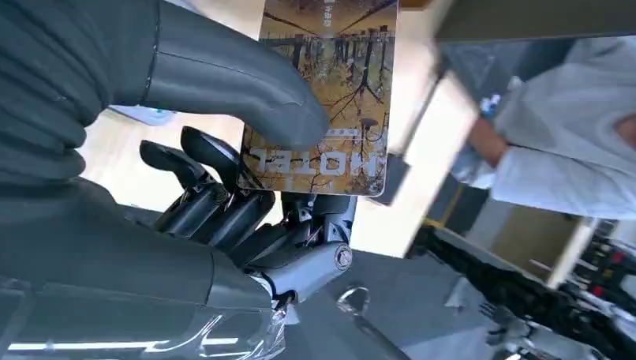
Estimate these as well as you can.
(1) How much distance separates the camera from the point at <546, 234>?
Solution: 2.18 m
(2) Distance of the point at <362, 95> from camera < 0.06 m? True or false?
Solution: False
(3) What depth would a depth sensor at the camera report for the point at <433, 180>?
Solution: 0.59 m
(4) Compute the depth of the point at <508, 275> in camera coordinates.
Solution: 1.87 m
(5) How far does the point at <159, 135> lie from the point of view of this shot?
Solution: 0.26 m
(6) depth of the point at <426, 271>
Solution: 2.63 m
